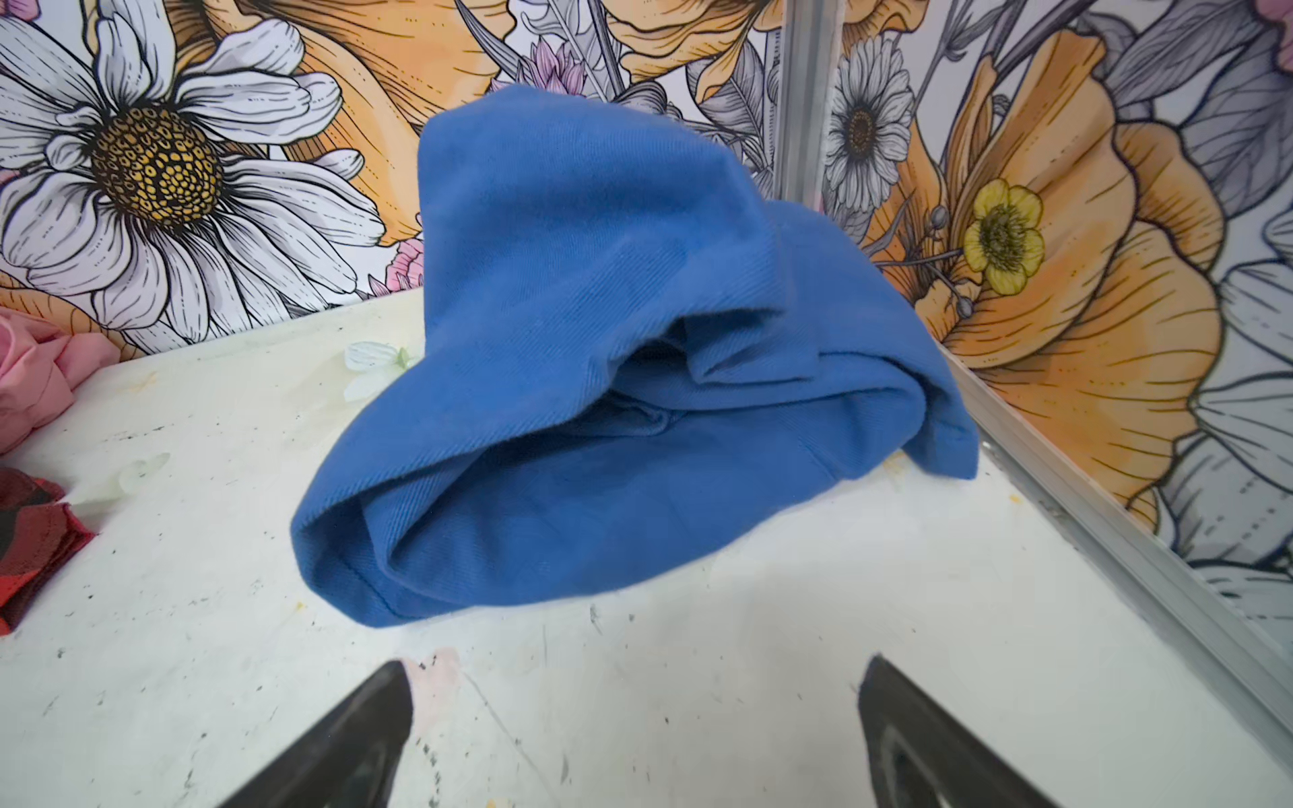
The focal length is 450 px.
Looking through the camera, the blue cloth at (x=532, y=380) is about 0.14 metres away.
